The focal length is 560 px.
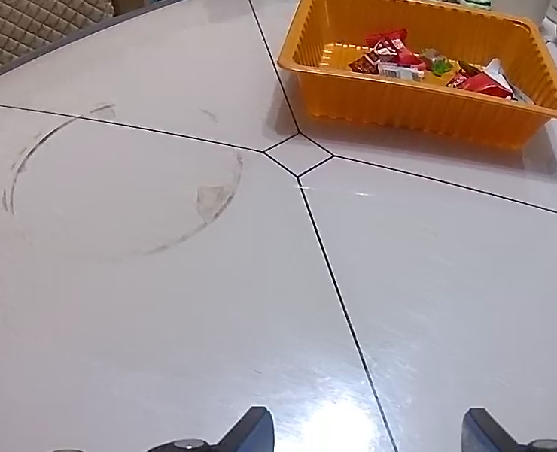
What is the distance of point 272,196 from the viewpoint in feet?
1.517

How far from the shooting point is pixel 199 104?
0.553 meters

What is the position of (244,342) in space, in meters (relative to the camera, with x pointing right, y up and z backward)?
(-0.024, -0.076, -0.367)

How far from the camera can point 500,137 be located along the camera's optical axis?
19.99 inches

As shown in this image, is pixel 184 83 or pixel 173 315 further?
pixel 184 83

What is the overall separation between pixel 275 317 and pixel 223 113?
241 millimetres

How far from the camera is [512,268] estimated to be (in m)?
0.413

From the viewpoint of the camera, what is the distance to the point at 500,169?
0.497 metres

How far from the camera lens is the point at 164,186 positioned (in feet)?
1.540

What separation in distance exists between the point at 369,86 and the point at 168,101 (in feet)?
0.677

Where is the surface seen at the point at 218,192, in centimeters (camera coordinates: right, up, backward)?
(-5.0, 2.8, -46.4)

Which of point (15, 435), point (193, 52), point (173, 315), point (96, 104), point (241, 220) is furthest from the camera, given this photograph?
point (193, 52)

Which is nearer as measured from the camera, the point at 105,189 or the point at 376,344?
the point at 376,344

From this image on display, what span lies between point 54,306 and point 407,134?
34.9cm

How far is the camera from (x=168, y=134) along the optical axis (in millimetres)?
517

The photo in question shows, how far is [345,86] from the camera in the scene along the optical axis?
1.607ft

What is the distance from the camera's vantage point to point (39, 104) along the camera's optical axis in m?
0.560

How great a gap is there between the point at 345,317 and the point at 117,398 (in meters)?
0.163

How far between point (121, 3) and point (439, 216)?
3.485 ft

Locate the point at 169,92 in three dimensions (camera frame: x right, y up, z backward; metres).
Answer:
(-0.115, 0.140, -0.568)

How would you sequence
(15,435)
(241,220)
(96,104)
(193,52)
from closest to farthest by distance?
(15,435) → (241,220) → (96,104) → (193,52)

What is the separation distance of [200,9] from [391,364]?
551mm
